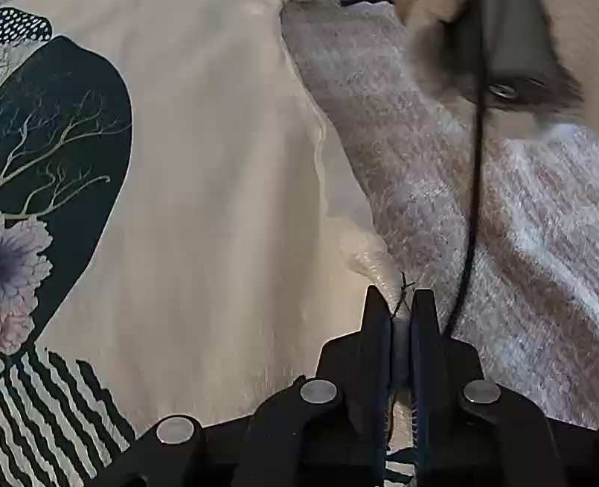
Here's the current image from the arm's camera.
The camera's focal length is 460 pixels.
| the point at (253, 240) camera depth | 18.0 cm |
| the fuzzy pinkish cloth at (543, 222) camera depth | 19.8 cm |
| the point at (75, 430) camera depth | 13.5 cm |
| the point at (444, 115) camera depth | 24.3 cm |
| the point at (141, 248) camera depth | 18.0 cm |
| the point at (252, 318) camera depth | 16.1 cm |
